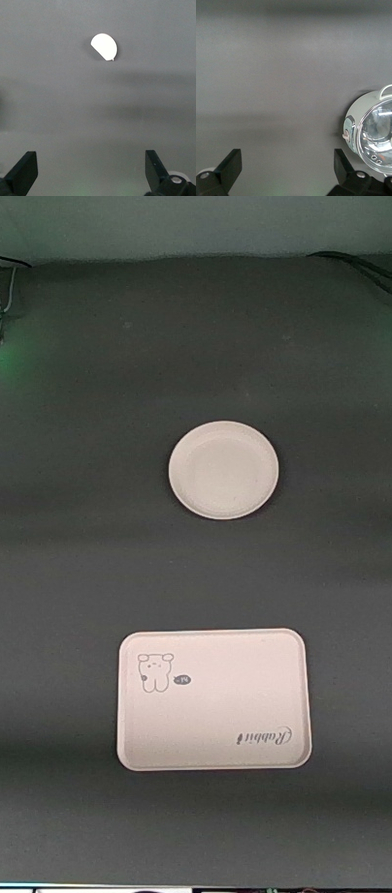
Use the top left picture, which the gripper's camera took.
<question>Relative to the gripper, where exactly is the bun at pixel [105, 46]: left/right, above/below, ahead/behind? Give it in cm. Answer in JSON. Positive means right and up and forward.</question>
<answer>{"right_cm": 1.3, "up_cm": 14.3, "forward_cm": 26.5}</answer>
